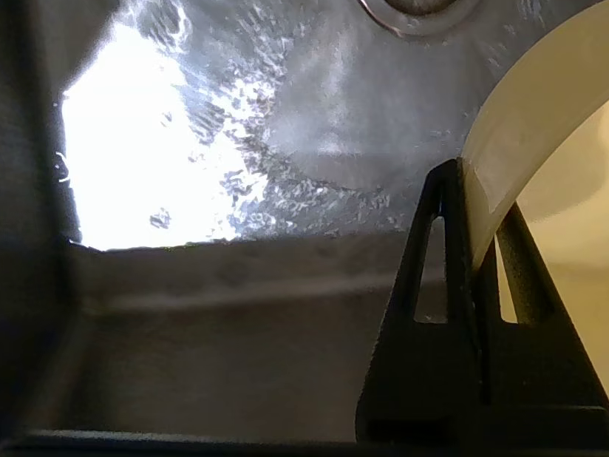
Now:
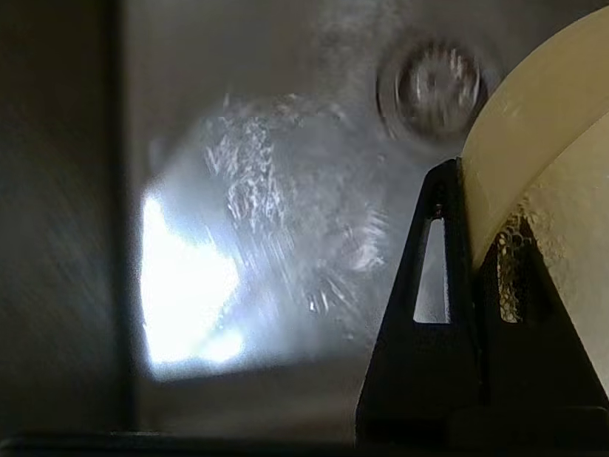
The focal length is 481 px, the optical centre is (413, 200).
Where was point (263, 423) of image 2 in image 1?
[213, 299]
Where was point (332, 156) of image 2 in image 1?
[289, 16]
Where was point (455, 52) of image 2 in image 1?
out of view
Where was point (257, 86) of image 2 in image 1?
out of view
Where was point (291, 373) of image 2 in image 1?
[242, 252]
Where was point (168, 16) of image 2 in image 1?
out of view
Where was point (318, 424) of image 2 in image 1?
[270, 303]
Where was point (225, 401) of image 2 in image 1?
[171, 277]
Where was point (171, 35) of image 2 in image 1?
out of view
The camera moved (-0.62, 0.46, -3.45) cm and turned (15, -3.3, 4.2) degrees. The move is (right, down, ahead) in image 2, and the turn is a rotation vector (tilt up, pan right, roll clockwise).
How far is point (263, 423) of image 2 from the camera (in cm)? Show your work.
Same point in image 1: (213, 299)
Lens distortion: small
Corrected for the turn = (213, 299) rotated by (-15, 3.3, -4.2) degrees = (240, 452)
Shift in y = 452 - 423 = 29 px
Pixels from centre = 452 - 200 = 252 px
Depth = (focal length · move down - pixels from centre · move ahead) / shift = (481 · 0.46 - 252 · (-3.45)) / 29 = (221.26 - (-869.4)) / 29 = 1090.66 / 29 = 37.6 cm
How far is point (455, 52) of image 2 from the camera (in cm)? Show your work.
Same point in image 1: out of view, so can't triangulate
Depth ≈ 41.7 cm
